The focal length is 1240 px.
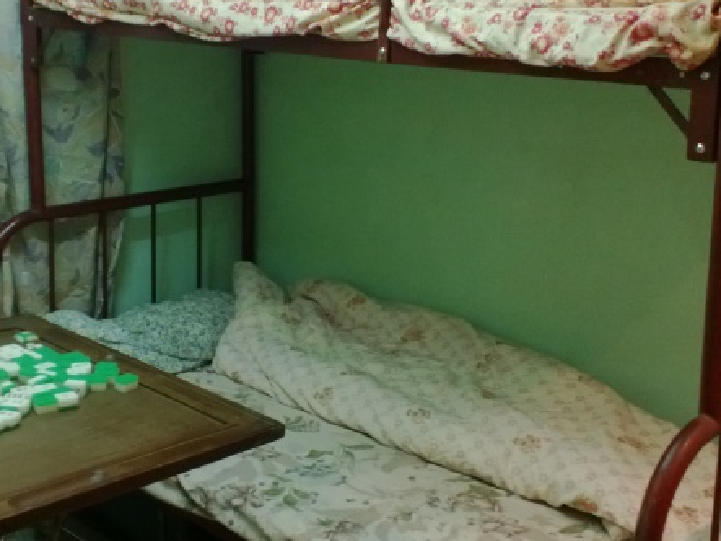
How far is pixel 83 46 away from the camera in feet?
9.70

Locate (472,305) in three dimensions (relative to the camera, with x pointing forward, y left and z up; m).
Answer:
(2.87, -0.25, -0.08)

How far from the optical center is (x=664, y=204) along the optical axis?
2.48m

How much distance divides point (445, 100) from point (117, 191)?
34.5 inches

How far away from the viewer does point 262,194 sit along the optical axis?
132 inches

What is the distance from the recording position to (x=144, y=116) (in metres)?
3.18

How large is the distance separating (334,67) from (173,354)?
2.67 ft

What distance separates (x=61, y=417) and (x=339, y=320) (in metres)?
1.17

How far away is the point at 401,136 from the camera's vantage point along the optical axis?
2.95 metres

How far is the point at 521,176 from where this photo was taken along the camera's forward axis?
8.89 feet

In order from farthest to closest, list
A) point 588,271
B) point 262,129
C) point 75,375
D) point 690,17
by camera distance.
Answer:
1. point 262,129
2. point 588,271
3. point 75,375
4. point 690,17

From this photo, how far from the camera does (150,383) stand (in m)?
2.13

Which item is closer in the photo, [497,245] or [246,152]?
[497,245]

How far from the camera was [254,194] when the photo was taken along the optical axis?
3.37m

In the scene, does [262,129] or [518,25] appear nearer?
[518,25]

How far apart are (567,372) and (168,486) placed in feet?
2.76

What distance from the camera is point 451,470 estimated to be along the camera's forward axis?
2416mm

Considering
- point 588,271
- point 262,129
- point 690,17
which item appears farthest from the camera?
point 262,129

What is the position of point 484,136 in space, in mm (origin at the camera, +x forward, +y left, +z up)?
(2766, -272, 298)

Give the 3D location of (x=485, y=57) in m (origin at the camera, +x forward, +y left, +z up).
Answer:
(1.87, -0.19, 0.32)

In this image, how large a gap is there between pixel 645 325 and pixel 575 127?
43 cm

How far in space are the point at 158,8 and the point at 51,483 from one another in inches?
42.1

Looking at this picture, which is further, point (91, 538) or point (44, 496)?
point (91, 538)
